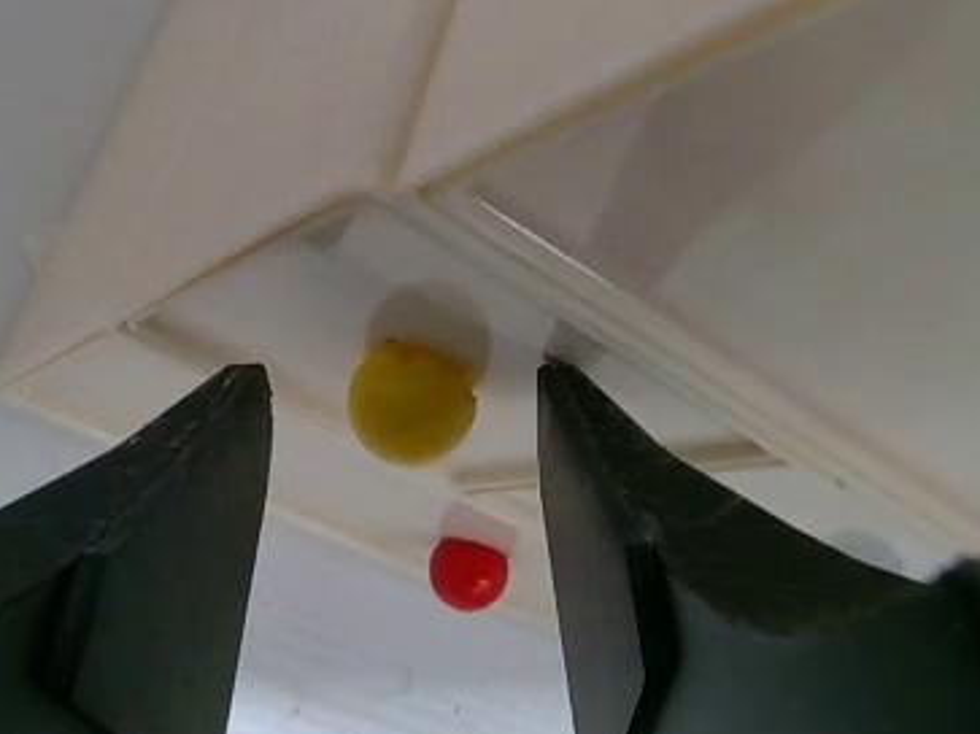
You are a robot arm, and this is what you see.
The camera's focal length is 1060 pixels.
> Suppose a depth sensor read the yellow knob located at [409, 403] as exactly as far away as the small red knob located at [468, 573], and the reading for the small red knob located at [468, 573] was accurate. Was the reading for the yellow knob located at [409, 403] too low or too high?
too high
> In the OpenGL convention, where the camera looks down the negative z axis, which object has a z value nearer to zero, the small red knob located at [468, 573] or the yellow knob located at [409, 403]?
the yellow knob
